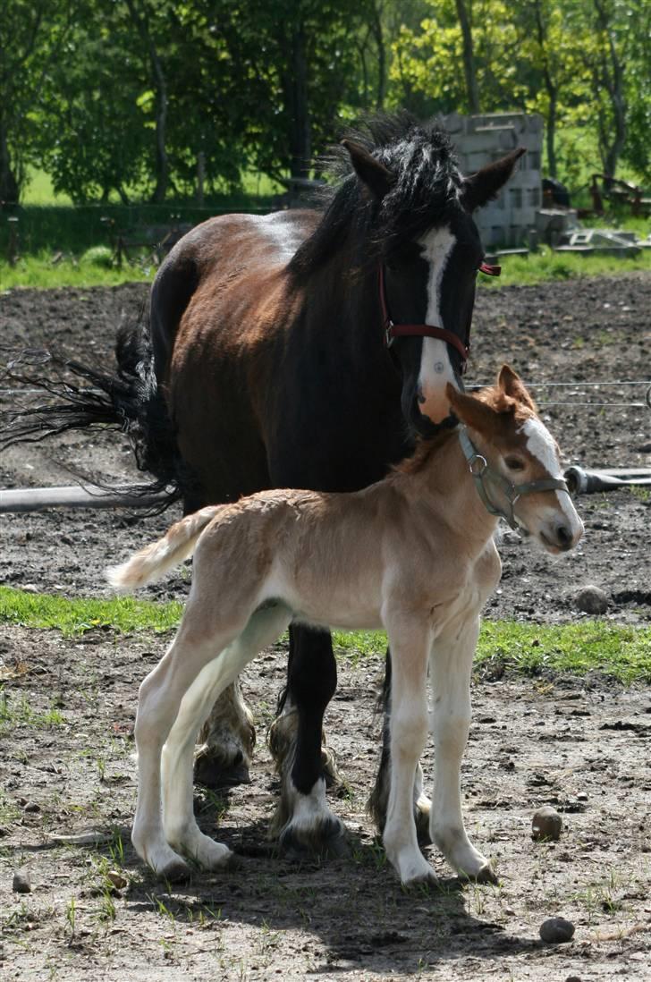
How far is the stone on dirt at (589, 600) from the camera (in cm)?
1471.1
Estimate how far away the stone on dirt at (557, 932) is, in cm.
754.3
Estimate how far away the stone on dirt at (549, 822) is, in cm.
931.2
